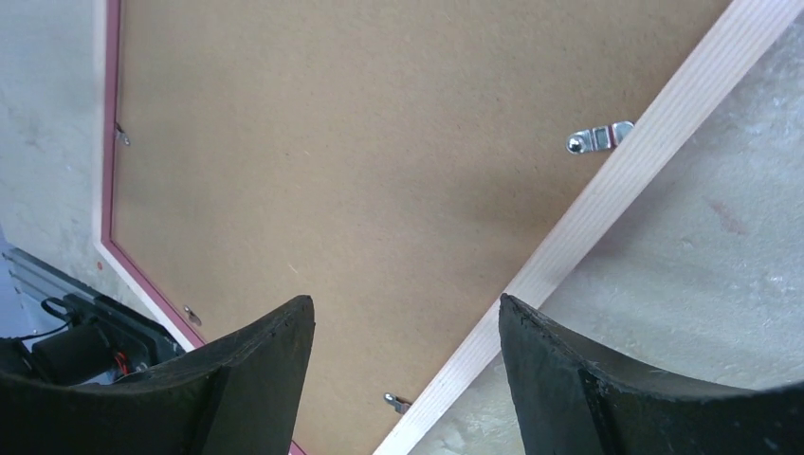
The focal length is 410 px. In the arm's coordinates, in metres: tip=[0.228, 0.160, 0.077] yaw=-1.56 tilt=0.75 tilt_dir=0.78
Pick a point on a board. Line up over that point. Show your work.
Board: at (347, 171)
Spot straight below the gripper: (468, 253)
Offset right in the picture: about -0.072 m
Offset up in the picture: about 0.034 m
Picture right, in the arm's axes = (cos(yaw), sin(yaw)) = (cos(-1.56), sin(-1.56)) = (0.011, -1.000)
Picture up, in the arm's axes = (-sin(yaw), cos(yaw)) = (1.000, 0.011)
Move = offset right * picture right + offset up * picture up = -0.072 * (0.011, -1.000) + 0.034 * (1.000, 0.011) = (0.033, 0.072) m
Target = tip + move = (0.228, 0.160) + (0.033, 0.072) = (0.261, 0.232) m
Length of the move = sqrt(0.033^2 + 0.072^2) = 0.079 m
Lined up before the move (within 0.02 m)? 0.079 >= 0.02, so no
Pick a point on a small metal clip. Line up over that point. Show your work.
Small metal clip: at (400, 403)
Spot straight below the gripper: (468, 253)
Offset right in the picture: about -0.040 m
Offset up in the picture: about -0.108 m
Picture right, in the arm's axes = (cos(yaw), sin(yaw)) = (cos(-1.56), sin(-1.56)) = (0.011, -1.000)
Picture up, in the arm's axes = (-sin(yaw), cos(yaw)) = (1.000, 0.011)
Move = offset right * picture right + offset up * picture up = -0.040 * (0.011, -1.000) + (-0.108) * (1.000, 0.011) = (-0.108, 0.039) m
Target = tip + move = (0.228, 0.160) + (-0.108, 0.039) = (0.120, 0.199) m
Length of the move = sqrt((-0.108)^2 + 0.039^2) = 0.115 m
Lined up before the move (within 0.02 m)? 0.115 >= 0.02, so no
